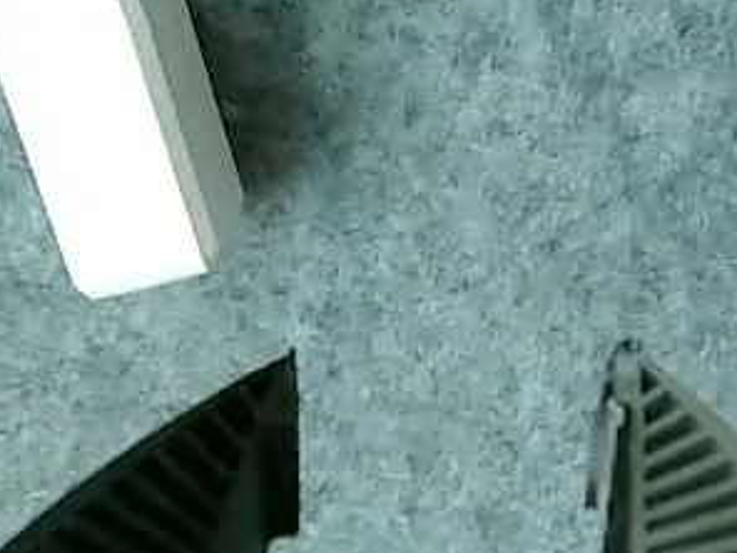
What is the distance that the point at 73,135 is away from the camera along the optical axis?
5.66 inches

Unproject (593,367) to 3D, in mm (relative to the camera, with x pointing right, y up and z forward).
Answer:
(39, -16, 197)

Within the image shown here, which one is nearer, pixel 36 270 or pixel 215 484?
pixel 215 484

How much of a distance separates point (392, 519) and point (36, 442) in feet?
0.220

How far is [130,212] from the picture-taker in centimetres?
14.8

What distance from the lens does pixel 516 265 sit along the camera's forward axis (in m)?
0.187

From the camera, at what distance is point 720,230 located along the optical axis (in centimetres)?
18.4

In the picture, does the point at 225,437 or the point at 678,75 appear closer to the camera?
the point at 225,437

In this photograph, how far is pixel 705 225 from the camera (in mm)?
184

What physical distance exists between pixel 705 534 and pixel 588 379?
0.330 ft

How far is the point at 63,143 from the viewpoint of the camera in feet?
0.473

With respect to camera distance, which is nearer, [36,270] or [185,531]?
[185,531]

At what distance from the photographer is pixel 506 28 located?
168 mm

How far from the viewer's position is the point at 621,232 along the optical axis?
0.185 metres

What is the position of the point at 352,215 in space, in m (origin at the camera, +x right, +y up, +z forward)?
(-0.003, 0.010, 0.183)

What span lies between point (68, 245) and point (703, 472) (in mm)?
88

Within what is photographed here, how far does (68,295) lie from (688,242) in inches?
4.09

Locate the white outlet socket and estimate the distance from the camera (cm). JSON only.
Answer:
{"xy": [105, 93], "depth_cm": 14.1}
